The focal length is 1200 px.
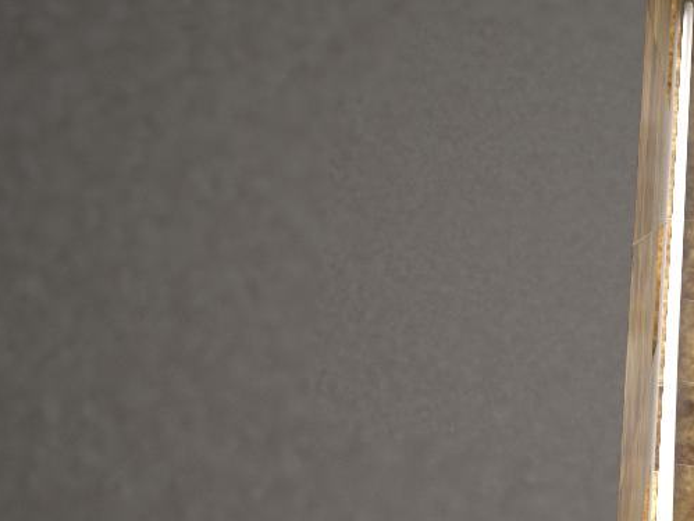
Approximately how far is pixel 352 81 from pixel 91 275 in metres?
0.53

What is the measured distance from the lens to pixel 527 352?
6.00 feet

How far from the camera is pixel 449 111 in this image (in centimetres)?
185

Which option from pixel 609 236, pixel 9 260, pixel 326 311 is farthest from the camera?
pixel 9 260

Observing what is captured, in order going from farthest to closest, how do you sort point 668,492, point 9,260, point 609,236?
1. point 668,492
2. point 9,260
3. point 609,236

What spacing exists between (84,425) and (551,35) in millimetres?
958

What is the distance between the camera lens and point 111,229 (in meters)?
2.01

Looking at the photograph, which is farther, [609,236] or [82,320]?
[82,320]

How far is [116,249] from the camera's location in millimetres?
2006

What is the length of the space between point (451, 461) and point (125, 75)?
800 millimetres

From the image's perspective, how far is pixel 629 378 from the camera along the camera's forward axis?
1904mm

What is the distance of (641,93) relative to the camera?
1763 millimetres

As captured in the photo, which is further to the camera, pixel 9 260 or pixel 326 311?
pixel 9 260

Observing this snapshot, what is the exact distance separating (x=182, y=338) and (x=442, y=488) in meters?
0.46

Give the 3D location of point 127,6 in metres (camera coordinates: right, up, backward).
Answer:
(-0.36, 0.42, -1.99)

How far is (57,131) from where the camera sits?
79.8 inches

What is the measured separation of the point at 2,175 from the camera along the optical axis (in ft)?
6.76

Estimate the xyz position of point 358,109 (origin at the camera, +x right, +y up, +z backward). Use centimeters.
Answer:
(2, 24, -189)

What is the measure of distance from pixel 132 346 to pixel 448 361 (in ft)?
1.67

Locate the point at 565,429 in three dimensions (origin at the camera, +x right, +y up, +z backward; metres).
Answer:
(0.32, -0.24, -1.82)

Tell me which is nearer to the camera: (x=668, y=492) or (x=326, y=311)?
(x=326, y=311)

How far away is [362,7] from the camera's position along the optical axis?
73.9 inches

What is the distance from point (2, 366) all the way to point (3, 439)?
0.11 metres
